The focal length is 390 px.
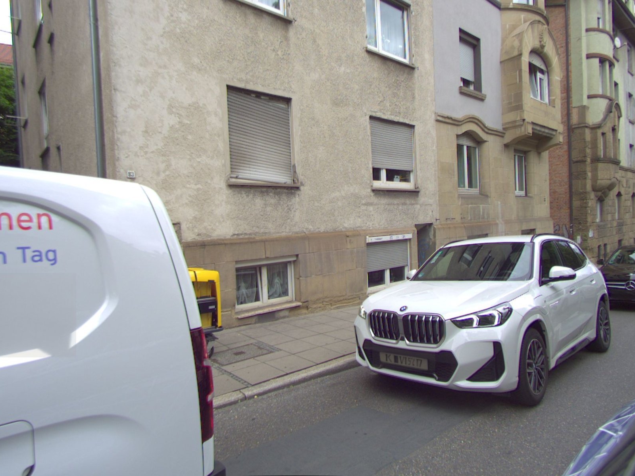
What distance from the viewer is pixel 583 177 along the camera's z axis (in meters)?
20.7

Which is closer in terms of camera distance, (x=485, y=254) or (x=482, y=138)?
(x=485, y=254)

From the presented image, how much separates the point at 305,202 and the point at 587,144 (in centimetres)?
1897

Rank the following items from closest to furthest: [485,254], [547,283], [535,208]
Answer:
1. [547,283]
2. [485,254]
3. [535,208]

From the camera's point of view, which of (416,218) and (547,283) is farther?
(416,218)

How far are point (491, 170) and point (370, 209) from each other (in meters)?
6.44

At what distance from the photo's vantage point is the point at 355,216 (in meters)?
8.99

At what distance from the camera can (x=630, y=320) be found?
7.64 meters

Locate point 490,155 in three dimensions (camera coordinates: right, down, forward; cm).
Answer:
(583, -267, 1356)

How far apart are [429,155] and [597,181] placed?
15073 millimetres

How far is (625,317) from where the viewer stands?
312 inches

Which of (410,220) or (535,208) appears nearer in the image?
(410,220)

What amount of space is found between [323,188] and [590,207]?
1832cm

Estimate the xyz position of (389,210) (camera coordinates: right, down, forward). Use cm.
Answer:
(179, -64, 982)

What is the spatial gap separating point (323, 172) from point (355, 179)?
99 centimetres

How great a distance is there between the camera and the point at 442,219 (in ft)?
37.8

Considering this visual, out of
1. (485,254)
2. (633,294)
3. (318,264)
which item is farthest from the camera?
(633,294)

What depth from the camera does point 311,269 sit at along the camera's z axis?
8.00 m

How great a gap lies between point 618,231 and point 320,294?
23923 mm

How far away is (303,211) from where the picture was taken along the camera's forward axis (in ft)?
26.1

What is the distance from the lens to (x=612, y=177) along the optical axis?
21173mm

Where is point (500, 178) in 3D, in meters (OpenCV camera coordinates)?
(6.34, -1.98, 13.98)

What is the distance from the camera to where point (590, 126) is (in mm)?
20502
